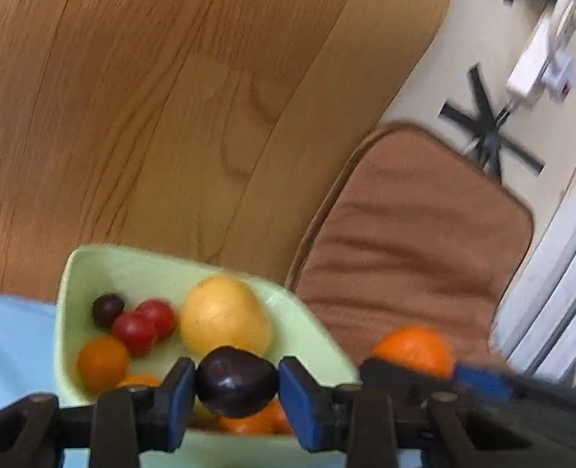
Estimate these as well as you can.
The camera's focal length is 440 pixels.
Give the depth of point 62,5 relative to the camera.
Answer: 22 cm.
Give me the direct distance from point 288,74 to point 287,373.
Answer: 24 cm.
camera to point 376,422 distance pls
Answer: 8 cm.
